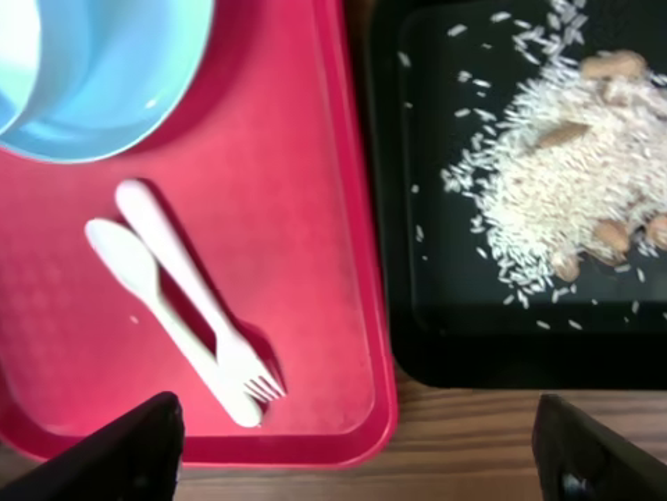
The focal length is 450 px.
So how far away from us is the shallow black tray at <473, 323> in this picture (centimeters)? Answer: 24.6 cm, roughly.
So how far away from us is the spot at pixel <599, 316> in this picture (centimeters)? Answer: 22.8 cm, roughly.
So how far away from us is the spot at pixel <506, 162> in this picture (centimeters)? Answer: 21.3 cm, roughly.
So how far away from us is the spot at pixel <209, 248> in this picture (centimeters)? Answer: 26.5 cm, roughly.
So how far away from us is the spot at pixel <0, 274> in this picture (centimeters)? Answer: 30.6 cm, roughly.
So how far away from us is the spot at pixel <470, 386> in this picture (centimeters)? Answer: 22.1 cm, roughly.
